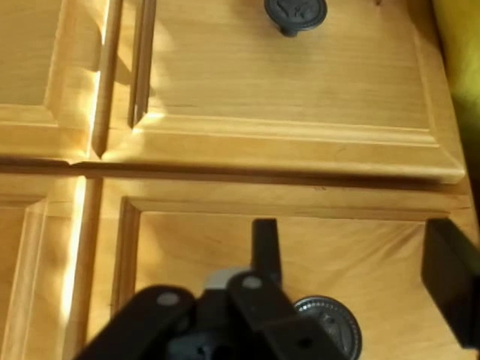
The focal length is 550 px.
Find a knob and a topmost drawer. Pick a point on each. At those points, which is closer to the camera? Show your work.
Knob: pixel (340, 322), depth ~ 20.3 cm
Topmost drawer: pixel (200, 247), depth ~ 22.7 cm
Comparison: 20.3 < 22.7
Closer to the camera: knob
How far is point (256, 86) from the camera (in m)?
0.27
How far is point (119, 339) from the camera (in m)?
0.10
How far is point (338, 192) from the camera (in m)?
0.25
